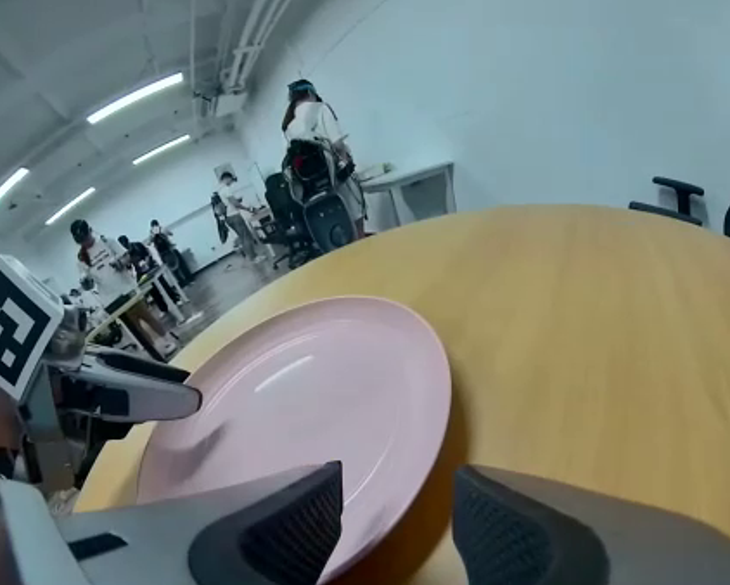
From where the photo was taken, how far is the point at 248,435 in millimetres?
158

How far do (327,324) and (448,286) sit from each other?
0.480ft

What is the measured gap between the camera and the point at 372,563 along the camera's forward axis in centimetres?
8.5

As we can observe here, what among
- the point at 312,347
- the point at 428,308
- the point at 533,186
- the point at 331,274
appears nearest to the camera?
the point at 312,347

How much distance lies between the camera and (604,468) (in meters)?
0.082

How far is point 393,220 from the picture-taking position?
9.048 ft

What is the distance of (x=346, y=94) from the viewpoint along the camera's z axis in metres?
2.350

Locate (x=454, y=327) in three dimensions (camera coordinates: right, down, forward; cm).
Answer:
(8.0, 3.1, 22.3)

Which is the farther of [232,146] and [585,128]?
[232,146]

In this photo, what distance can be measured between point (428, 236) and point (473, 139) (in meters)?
1.620

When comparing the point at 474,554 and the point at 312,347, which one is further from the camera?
the point at 312,347

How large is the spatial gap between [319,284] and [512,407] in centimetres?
33.9

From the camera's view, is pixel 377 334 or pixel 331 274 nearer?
pixel 377 334

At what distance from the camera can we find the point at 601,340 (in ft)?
0.498

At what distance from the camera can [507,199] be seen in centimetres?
161.2

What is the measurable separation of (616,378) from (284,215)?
3.013 meters

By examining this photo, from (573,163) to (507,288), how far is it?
153.0 cm

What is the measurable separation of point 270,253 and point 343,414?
426.7cm

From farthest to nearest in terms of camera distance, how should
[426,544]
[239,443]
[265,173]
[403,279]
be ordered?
[265,173] → [403,279] → [239,443] → [426,544]

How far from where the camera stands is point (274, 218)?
2.886m

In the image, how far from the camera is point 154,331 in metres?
2.299

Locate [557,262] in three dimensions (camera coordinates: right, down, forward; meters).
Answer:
(0.226, -0.043, 0.264)

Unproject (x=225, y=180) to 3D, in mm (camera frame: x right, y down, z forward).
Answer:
(-2244, -1839, 3955)
